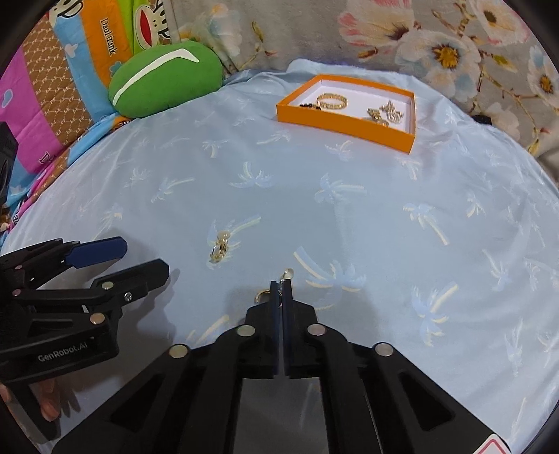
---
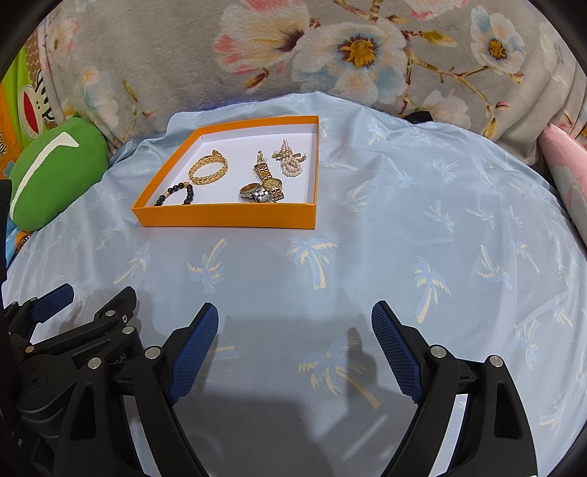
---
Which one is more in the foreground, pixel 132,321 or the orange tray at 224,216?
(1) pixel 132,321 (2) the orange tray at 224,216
1
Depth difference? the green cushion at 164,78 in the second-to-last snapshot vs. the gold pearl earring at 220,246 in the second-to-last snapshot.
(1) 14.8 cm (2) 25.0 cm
2
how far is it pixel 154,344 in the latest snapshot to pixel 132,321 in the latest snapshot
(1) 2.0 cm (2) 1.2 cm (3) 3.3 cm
3
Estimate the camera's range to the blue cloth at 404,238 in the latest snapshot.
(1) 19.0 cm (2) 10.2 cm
1
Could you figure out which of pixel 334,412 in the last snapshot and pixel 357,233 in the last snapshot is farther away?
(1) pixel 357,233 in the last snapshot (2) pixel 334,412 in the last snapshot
1
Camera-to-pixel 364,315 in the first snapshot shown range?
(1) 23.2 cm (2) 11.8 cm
2
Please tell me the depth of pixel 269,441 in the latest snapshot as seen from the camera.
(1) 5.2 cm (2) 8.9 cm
2
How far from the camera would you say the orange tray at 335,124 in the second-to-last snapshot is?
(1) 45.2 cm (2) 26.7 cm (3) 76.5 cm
2
